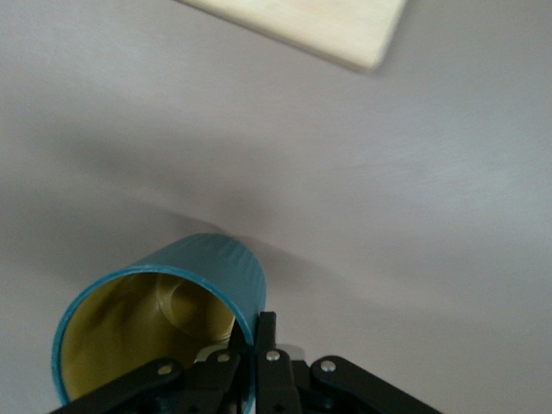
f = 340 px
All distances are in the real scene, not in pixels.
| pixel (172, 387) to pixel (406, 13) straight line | 24 cm |
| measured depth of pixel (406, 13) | 21 cm |
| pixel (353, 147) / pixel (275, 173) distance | 6 cm |
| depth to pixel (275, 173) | 24 cm |
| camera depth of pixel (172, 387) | 11 cm |
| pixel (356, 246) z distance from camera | 24 cm |
